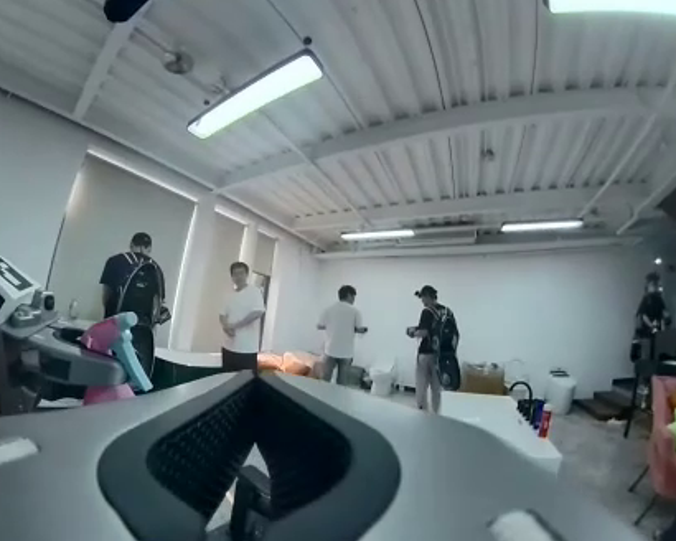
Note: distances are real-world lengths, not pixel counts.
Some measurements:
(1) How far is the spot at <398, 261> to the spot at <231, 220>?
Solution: 10.0 ft
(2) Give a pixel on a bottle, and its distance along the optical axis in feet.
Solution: <103, 334>, 0.5 ft
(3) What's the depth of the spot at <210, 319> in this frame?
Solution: 10.1 ft
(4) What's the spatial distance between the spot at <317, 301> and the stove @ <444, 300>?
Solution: can't see any stove
